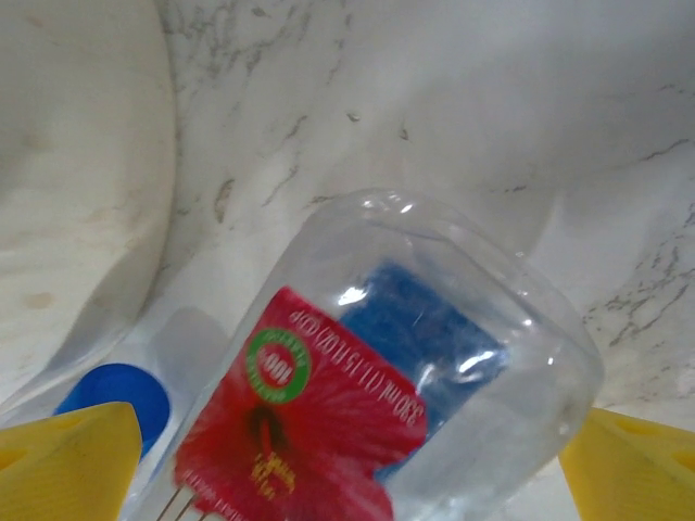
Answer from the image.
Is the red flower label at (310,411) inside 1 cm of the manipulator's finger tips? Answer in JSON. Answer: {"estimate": false}
